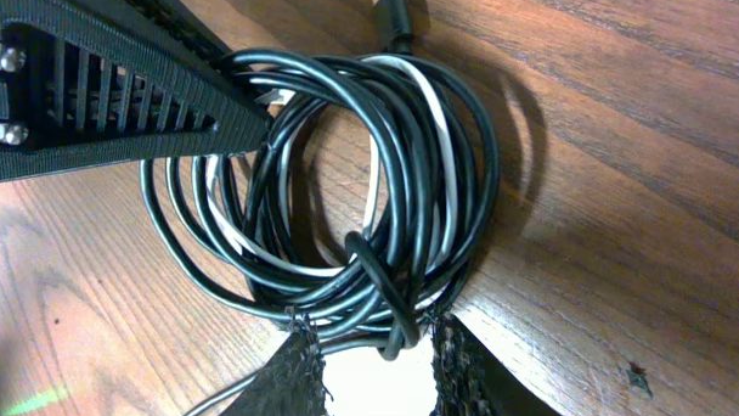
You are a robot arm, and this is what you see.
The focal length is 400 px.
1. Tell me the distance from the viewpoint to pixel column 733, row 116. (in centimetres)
Approximately 9.9 centimeters
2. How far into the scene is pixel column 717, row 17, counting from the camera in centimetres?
Approximately 10.1 centimeters
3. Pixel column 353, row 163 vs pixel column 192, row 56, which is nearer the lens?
Pixel column 192, row 56
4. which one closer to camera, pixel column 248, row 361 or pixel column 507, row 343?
Pixel column 507, row 343
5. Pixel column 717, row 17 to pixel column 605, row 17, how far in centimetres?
Approximately 2.5 centimeters
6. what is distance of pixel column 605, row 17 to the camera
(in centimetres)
Approximately 11.3 centimeters
